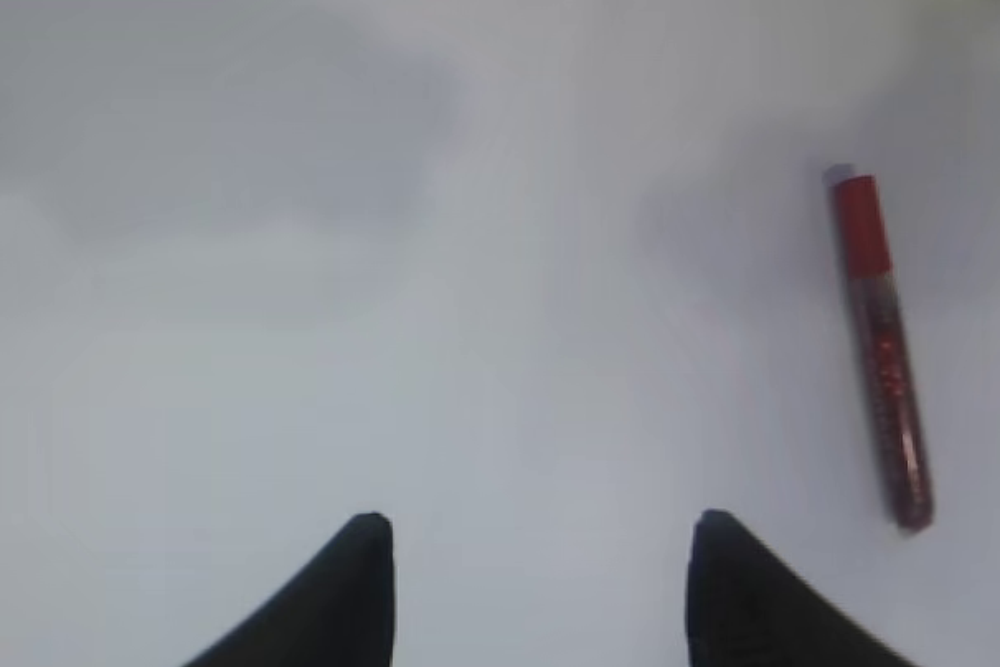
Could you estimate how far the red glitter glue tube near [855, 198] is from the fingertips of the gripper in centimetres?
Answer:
20.0 cm
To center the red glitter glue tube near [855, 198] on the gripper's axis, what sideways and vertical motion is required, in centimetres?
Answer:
right: 10.4 cm, up: 2.4 cm
